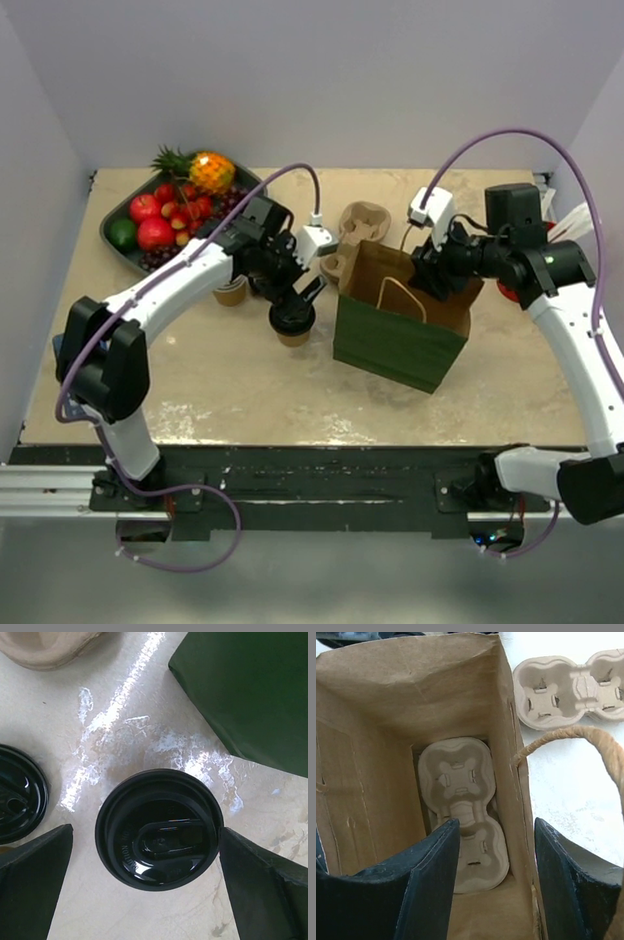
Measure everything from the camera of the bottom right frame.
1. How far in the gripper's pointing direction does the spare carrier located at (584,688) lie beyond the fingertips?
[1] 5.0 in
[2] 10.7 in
2
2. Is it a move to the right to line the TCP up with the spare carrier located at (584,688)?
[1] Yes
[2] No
1
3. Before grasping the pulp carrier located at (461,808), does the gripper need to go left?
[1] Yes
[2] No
1
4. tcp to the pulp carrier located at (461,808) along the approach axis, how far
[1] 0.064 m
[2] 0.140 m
2
